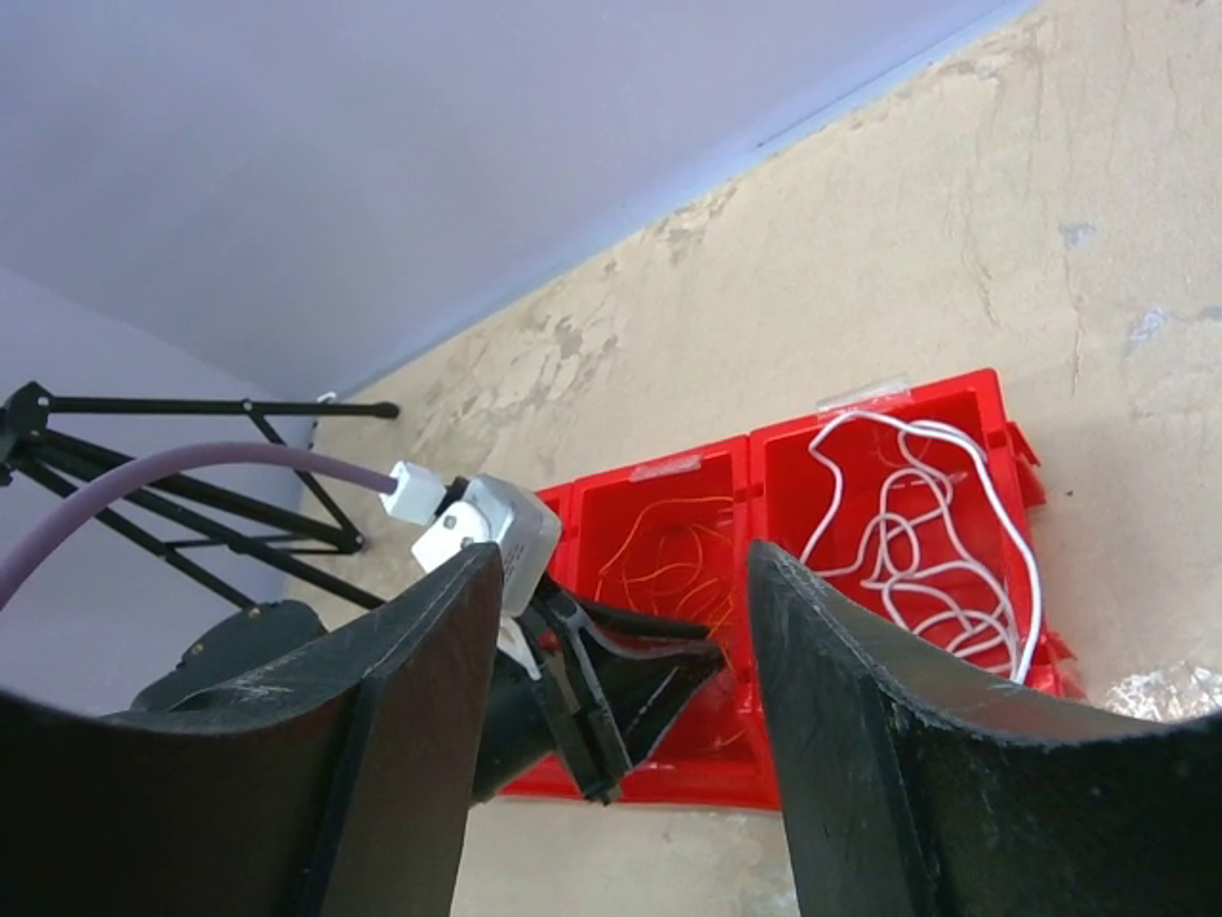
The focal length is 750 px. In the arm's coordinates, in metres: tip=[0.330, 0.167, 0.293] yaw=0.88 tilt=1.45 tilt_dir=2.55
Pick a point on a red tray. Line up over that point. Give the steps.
Red tray: pixel (659, 530)
Spot straight below the gripper: (1016, 755)
Offset right in the picture: about -0.170 m
Offset up in the picture: about 0.153 m
Picture right, in the arm's axes = (cos(yaw), sin(yaw)) = (cos(0.88), sin(0.88)) = (0.637, 0.771)
Picture up, in the arm's axes = (-sin(yaw), cos(yaw)) = (-0.771, 0.637)
Move = offset right * picture right + offset up * picture up = -0.170 * (0.637, 0.771) + 0.153 * (-0.771, 0.637) = (-0.226, -0.034) m
Target = tip + move = (0.330, 0.167) + (-0.226, -0.034) = (0.104, 0.133) m
Length of the move = sqrt((-0.226)^2 + (-0.034)^2) = 0.229 m
Lined up before moving (within 0.02 m)? 0.229 >= 0.02, so no
